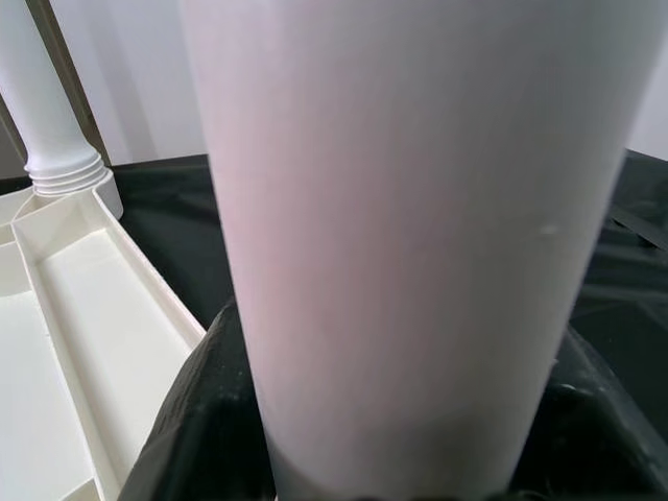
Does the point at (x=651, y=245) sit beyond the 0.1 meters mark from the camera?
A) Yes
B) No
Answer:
A
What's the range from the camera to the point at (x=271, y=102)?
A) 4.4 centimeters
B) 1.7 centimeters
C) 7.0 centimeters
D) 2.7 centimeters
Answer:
A
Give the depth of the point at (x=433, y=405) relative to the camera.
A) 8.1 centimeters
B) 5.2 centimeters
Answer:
B
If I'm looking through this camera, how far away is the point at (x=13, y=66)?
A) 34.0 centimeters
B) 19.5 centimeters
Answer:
A
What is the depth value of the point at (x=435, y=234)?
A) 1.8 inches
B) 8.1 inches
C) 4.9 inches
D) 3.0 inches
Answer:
A
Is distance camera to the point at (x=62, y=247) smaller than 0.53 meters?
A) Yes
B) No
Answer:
A
